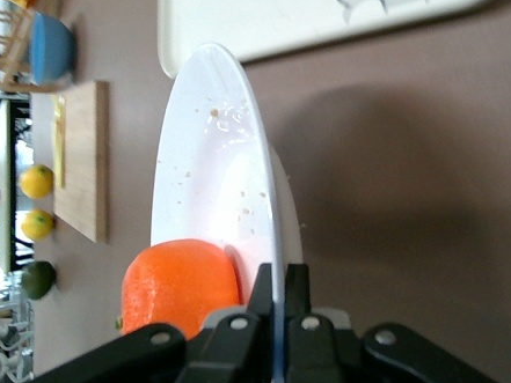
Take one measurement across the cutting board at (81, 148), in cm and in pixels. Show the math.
Real size ≈ 23.6 cm
Opposite edges: (81, 85), (81, 231)
Size in the image = 231 − 85 = 146 px
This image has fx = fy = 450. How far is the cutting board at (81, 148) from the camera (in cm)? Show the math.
Depth = focal length × real size ÷ size in the image = 450 × 23.6 ÷ 146 = 72.7 cm
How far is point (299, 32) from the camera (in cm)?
29.2
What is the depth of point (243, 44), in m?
0.345
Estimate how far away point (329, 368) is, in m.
0.094
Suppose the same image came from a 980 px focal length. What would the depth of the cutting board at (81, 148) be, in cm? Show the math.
Depth = focal length × real size ÷ size in the image = 980 × 23.6 ÷ 146 = 158.4 cm
